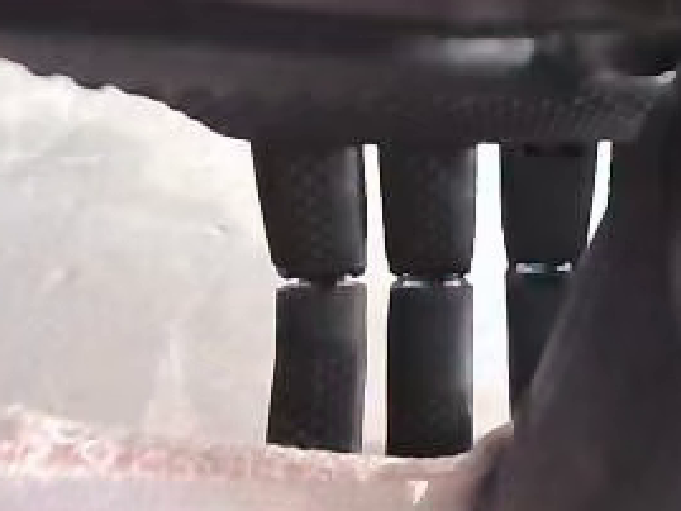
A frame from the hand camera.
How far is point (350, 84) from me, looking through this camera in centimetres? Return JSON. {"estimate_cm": 6.0}
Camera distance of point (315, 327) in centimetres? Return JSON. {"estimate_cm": 15.0}
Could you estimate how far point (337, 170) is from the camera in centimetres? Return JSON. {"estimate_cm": 13.4}
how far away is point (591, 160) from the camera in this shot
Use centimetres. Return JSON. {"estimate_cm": 12.5}
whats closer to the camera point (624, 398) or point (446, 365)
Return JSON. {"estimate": "point (624, 398)"}
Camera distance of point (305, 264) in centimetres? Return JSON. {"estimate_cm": 14.8}
